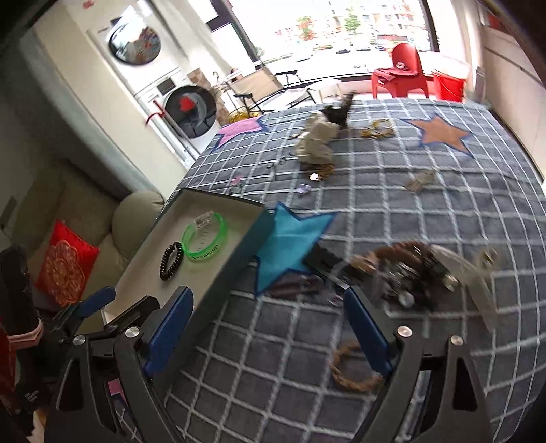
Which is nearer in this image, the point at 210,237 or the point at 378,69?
the point at 210,237

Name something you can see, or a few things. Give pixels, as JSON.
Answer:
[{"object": "tray", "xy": [218, 272]}, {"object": "green bangle", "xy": [204, 237]}]

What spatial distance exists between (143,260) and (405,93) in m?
1.687

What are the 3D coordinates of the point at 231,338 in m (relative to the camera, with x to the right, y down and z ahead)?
(-0.038, 0.114, 0.204)

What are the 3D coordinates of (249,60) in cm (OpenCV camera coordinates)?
(-17.0, -171.9, 156.4)

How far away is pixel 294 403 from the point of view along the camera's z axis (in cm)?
14.1

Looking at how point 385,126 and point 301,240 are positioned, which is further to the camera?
point 385,126

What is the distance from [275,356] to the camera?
176 millimetres

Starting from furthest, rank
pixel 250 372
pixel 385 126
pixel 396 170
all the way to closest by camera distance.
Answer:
pixel 385 126, pixel 396 170, pixel 250 372

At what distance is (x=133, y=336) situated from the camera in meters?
0.065

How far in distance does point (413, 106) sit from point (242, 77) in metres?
1.609

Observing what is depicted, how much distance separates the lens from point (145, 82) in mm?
1106

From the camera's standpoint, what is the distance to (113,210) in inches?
36.39

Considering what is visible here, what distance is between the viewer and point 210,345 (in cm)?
20.8

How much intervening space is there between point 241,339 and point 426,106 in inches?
21.33

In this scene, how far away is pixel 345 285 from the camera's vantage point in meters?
0.184

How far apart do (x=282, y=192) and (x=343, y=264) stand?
150 mm

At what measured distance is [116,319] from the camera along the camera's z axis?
11.5cm
